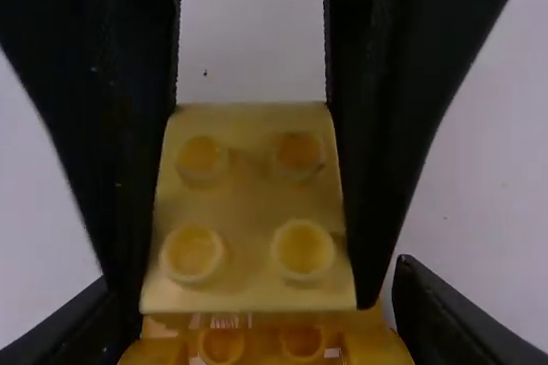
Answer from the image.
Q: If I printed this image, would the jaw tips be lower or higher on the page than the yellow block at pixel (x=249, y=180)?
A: lower
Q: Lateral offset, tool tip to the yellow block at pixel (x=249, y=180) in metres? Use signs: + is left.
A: +0.003
